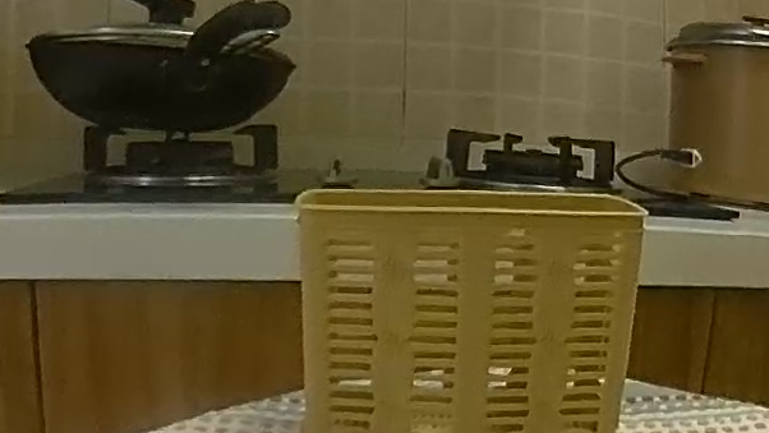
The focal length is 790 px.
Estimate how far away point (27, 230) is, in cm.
58.8
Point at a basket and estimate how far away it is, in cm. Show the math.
Location: (470, 330)
Edge pixels: (302, 328), (632, 328)
Span in the image = 632 - 302 = 330 px
True span: about 18.2 cm
Depth = focal length * true span / span in the image = 790 * 18.2 / 330 = 43.6 cm
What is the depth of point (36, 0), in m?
1.103
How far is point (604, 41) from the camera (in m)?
1.167
